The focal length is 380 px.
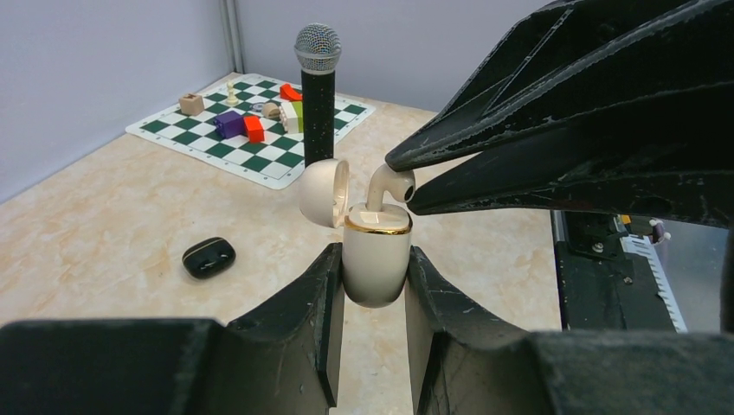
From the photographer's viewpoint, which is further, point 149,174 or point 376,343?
point 149,174

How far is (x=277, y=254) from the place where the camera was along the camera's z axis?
45.3 centimetres

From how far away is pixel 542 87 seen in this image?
10.5 centimetres

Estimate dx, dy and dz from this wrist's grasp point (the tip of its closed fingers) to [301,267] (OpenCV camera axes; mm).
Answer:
(-84, 51, 290)

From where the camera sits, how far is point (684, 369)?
0.101 feet

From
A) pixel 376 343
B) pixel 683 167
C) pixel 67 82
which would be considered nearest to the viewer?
pixel 683 167

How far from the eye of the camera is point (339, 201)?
12.3cm

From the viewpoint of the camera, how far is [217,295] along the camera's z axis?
1.314ft

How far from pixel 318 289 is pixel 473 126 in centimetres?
6.9

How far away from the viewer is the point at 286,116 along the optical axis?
65.8 centimetres

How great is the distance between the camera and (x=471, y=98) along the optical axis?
14.4cm

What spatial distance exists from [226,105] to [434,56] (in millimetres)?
434

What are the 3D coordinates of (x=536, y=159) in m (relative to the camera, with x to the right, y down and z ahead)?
(0.055, -0.016, 0.125)

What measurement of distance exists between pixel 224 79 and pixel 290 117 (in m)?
0.289

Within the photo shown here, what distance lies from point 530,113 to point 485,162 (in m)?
0.032

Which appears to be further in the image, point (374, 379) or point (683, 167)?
point (374, 379)

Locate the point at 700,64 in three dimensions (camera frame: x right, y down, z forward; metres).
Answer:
(0.073, -0.032, 0.083)

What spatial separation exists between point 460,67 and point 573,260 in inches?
18.61

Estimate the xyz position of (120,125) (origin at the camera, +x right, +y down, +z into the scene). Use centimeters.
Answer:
(-44.2, -14.3, 64.8)

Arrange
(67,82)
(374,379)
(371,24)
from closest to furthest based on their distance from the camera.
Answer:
(374,379) < (67,82) < (371,24)

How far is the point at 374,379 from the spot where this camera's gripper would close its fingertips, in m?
0.239

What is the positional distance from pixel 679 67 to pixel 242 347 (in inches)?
4.23

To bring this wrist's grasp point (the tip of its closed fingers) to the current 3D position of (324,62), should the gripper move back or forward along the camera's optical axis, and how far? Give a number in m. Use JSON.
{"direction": "forward", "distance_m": 0.254}

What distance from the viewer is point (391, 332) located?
0.383 metres

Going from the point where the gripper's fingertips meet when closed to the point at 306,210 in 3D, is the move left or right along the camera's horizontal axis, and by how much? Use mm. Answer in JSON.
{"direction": "left", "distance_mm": 20}

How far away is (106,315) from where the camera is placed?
37.2 centimetres

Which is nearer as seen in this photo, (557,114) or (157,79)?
(557,114)
